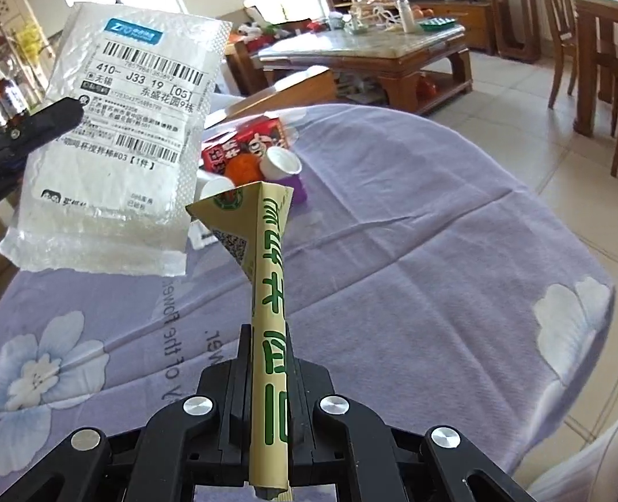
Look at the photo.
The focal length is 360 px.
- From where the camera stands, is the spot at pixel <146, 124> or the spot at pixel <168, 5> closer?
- the spot at pixel <146, 124>
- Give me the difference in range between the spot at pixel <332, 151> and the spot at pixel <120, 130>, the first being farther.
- 183 mm
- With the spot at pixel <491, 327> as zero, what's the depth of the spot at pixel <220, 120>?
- 851 mm
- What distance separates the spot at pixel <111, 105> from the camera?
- 166 mm
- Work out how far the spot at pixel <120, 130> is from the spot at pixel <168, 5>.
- 3745 mm
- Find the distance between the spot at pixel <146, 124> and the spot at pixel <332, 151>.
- 212 mm
